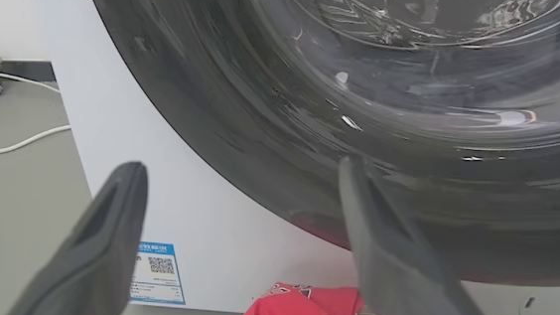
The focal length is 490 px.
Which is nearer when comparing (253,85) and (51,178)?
(253,85)

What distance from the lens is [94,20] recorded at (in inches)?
14.08

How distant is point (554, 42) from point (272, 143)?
0.753 ft

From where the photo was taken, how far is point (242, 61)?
34.8 cm

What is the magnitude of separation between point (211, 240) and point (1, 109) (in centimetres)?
76.2

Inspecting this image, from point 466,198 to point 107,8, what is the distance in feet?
0.977

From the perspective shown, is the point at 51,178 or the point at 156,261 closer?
the point at 156,261

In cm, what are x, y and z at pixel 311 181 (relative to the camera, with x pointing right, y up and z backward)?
(2.4, -1.9, -39.0)

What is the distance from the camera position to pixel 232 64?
1.135 ft

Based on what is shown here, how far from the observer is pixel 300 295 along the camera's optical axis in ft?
1.409

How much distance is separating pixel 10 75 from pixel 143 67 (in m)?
0.925

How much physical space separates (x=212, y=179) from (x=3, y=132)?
708mm

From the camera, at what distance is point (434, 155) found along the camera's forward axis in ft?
1.239

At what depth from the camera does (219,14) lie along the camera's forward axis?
33.0 cm

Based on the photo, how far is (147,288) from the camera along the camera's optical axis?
0.571m

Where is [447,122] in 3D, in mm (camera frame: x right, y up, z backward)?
(131, 28, -386)

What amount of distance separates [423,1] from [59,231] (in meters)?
0.625

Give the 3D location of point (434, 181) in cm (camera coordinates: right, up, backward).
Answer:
(11.9, -1.8, -38.2)

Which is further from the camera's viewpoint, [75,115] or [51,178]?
[51,178]

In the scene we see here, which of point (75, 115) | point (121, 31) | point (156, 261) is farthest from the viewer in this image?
point (156, 261)

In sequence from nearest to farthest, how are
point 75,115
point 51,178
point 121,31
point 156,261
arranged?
point 121,31, point 75,115, point 156,261, point 51,178

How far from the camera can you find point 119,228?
8.5 cm

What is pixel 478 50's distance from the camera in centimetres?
38.9
